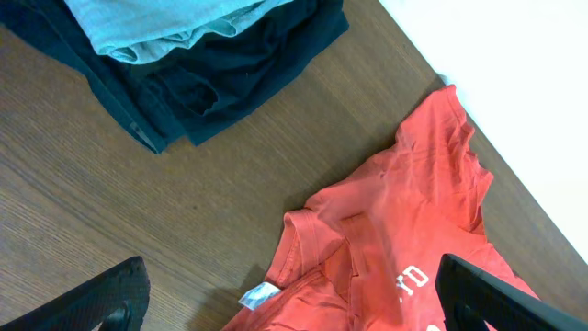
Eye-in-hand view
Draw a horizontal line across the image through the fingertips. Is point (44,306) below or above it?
In the image, point (44,306) is below the fingertips.

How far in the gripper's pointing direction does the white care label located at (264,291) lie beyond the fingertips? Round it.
16 centimeters or so.

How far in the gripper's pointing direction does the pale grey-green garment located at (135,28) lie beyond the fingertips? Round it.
17 centimeters or so.

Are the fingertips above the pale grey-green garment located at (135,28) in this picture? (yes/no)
No.

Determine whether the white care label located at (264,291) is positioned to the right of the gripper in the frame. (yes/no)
no

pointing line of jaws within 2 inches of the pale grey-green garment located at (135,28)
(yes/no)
no

